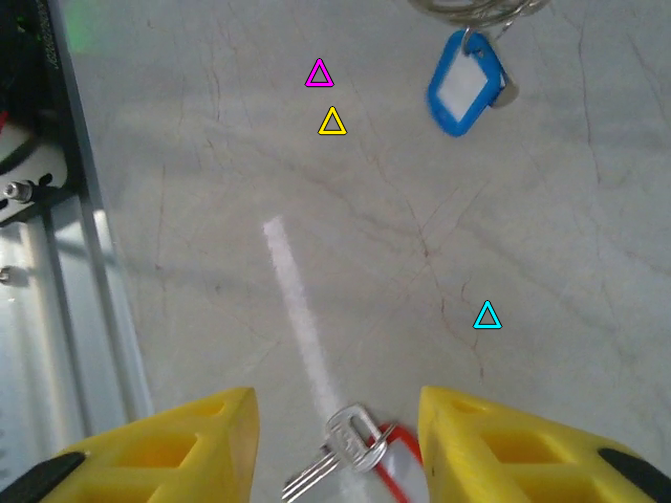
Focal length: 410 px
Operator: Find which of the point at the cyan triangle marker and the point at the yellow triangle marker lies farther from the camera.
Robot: point at the yellow triangle marker
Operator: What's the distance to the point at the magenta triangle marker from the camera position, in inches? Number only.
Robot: 7.4
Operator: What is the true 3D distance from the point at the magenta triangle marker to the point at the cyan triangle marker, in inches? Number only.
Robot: 5.1
